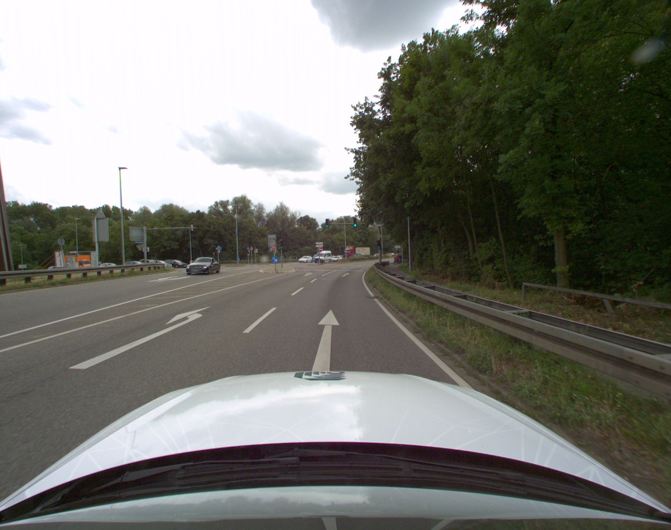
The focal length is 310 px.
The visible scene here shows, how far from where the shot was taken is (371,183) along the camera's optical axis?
17.4m

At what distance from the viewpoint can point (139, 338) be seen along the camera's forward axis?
5.40 metres

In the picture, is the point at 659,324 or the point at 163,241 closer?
the point at 659,324

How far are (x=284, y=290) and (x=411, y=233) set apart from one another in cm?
1918

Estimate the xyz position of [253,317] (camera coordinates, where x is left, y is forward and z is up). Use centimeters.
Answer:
(203, 753, -127)

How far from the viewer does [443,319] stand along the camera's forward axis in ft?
21.0

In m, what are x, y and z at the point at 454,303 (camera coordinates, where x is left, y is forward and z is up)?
(-2.27, 6.14, -0.72)

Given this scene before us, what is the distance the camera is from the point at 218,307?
874 centimetres

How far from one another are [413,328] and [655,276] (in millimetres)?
5577

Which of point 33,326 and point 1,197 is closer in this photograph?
point 33,326

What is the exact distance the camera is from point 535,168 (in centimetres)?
835

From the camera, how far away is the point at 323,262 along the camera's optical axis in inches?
2616

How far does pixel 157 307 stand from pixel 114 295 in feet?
13.8

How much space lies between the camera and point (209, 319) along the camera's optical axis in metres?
7.18

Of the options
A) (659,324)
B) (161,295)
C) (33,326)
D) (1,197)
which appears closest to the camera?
(659,324)

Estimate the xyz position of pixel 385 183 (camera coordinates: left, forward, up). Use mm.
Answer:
(-2203, 13981, 3600)

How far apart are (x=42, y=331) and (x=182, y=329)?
2702 millimetres

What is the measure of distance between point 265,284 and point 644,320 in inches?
571

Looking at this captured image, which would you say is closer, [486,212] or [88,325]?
[88,325]

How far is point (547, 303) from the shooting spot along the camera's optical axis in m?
7.88

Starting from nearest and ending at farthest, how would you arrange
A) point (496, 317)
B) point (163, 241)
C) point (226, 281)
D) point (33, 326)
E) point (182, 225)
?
point (496, 317) → point (33, 326) → point (226, 281) → point (163, 241) → point (182, 225)

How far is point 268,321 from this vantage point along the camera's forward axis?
7019 millimetres

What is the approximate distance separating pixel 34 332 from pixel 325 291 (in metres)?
9.57
